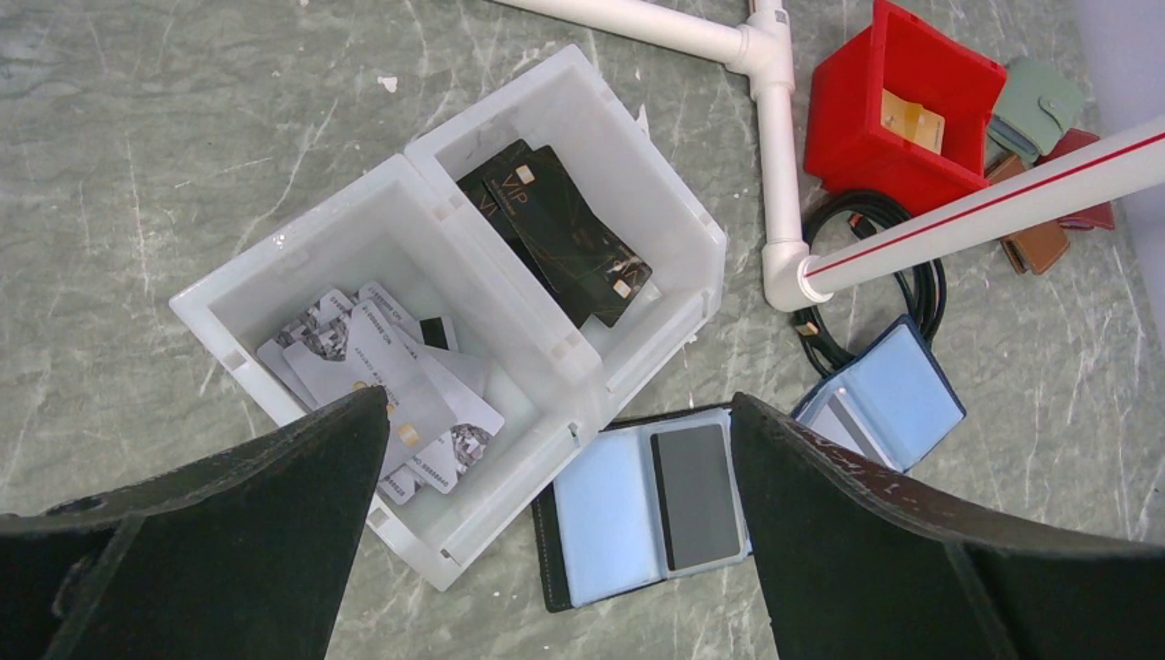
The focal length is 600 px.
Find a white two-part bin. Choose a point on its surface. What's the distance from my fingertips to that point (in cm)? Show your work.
Where the fingertips would meet: pixel (556, 403), depth ≈ 14.9 cm
White two-part bin: pixel (399, 233), depth ≈ 33.4 cm
Ahead = object depth − fingertip depth = 33.4 − 14.9 = 18.5 cm
Right of the fingertips ≈ -9.6 cm
Down from the fingertips ≈ -7.4 cm
Total distance = √(ahead² + right² + down²) = √(18.5² + (-9.6)² + (-7.4)²) = 22.1 cm
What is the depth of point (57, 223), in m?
0.29
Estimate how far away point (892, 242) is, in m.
0.33
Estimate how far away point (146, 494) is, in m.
0.08
